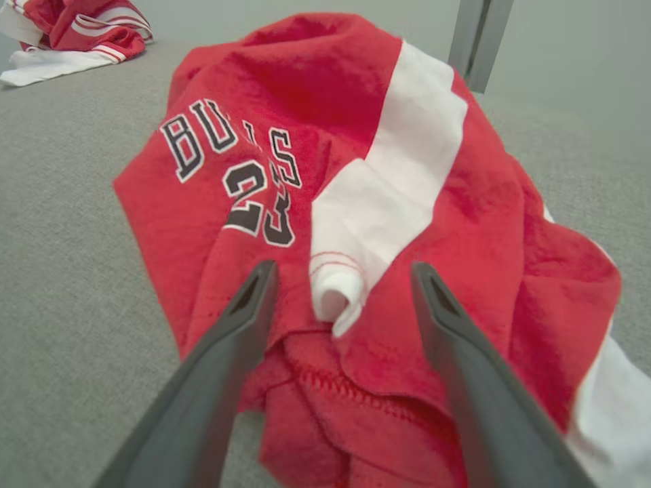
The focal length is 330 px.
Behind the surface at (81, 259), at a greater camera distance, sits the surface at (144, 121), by 0.092m.
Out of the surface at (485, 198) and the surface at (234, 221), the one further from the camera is the surface at (485, 198).
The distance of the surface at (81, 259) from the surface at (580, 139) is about 0.348m.
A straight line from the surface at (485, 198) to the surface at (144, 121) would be 0.264m long.
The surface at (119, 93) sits 0.313m from the camera.
